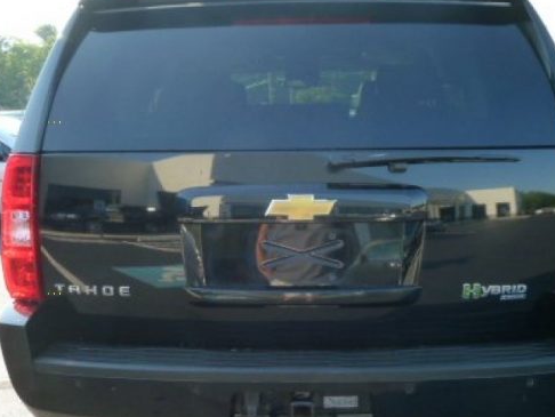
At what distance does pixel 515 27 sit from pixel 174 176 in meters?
1.43

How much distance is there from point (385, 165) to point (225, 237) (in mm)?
620

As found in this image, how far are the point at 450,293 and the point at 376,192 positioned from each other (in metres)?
0.47

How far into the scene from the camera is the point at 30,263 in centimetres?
236

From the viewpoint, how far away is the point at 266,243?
222 centimetres

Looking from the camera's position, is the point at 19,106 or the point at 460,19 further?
the point at 19,106

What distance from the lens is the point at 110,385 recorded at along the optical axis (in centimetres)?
220

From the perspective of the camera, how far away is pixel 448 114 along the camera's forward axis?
231 cm

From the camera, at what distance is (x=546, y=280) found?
2.30m

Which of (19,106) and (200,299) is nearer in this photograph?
(200,299)

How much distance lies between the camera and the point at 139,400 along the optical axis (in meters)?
2.21

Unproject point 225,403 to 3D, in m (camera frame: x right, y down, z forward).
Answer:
(-0.18, 0.69, 2.19)

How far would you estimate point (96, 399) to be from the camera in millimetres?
2235

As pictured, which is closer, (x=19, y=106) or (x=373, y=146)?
(x=373, y=146)

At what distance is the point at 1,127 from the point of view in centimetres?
873

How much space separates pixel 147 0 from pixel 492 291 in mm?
1712

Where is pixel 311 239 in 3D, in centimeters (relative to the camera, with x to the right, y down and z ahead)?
(12, 11, 222)

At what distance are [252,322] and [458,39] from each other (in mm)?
1337

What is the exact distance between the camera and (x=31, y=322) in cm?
231

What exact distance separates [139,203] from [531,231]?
4.68ft

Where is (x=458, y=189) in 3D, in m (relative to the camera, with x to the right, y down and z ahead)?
(0.64, -0.07, 2.22)
